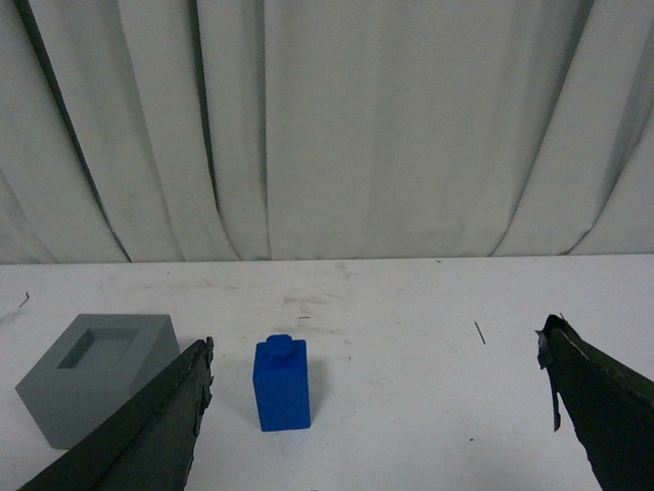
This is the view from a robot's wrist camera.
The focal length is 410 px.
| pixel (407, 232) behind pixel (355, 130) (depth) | 9.3 centimetres |
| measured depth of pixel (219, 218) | 55.5 centimetres |
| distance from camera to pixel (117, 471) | 6.4 centimetres |
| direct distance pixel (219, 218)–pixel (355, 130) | 21.7 centimetres |
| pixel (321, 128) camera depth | 48.6 centimetres |
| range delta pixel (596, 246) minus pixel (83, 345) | 24.6 centimetres |
